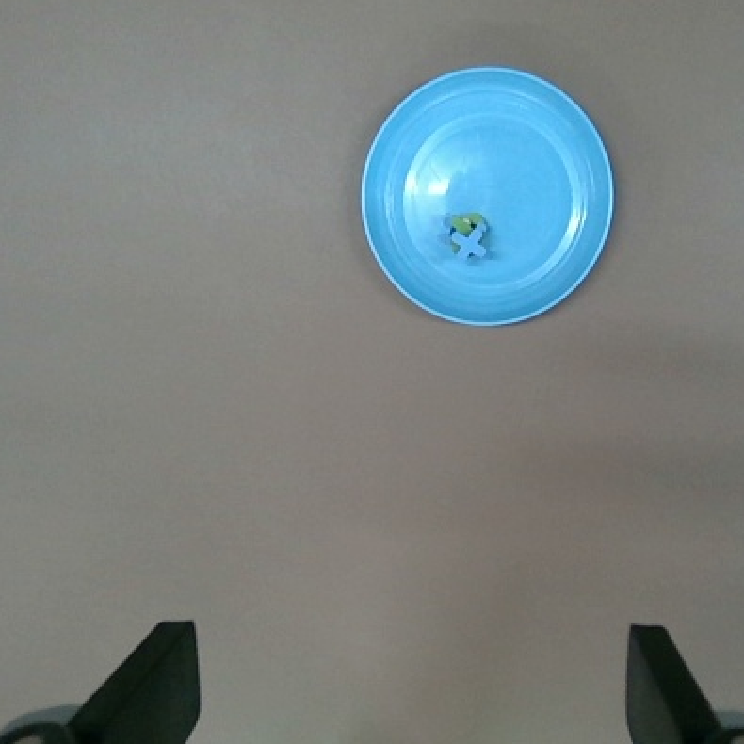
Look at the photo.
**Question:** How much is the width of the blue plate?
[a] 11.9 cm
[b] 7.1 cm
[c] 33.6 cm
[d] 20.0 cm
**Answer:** d

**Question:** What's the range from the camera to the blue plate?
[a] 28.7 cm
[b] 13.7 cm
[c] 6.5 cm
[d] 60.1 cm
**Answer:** d

